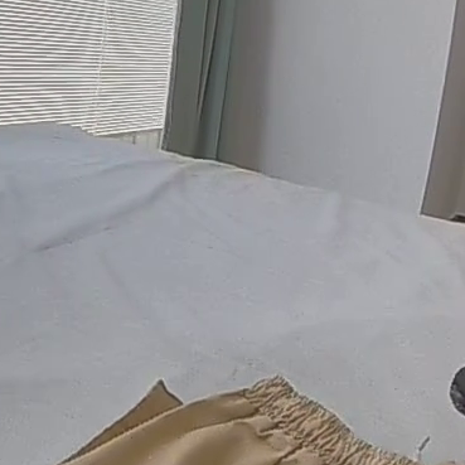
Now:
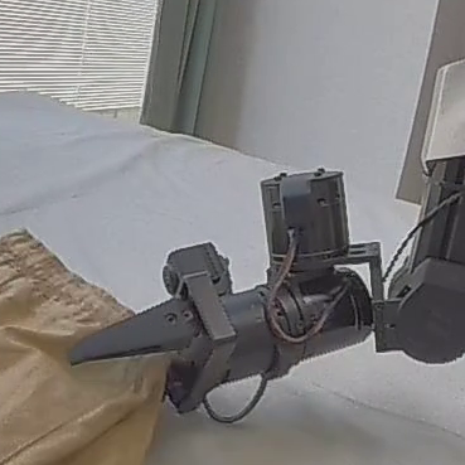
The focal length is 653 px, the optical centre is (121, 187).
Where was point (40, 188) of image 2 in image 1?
[72, 221]
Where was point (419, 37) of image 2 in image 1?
[438, 42]
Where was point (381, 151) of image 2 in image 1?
[405, 163]
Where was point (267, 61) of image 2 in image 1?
[286, 77]
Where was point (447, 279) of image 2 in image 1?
moved
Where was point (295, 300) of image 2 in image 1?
moved
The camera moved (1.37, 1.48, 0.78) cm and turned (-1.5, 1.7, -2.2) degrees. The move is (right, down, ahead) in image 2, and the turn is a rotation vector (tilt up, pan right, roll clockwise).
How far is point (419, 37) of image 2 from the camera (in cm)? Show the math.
Same point in image 1: (438, 42)
Lens distortion: too large to triangulate
Estimated depth ~ 188.2 cm
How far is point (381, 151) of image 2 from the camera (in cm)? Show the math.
Same point in image 1: (405, 163)
Lens distortion: too large to triangulate
Estimated depth ~ 199.6 cm
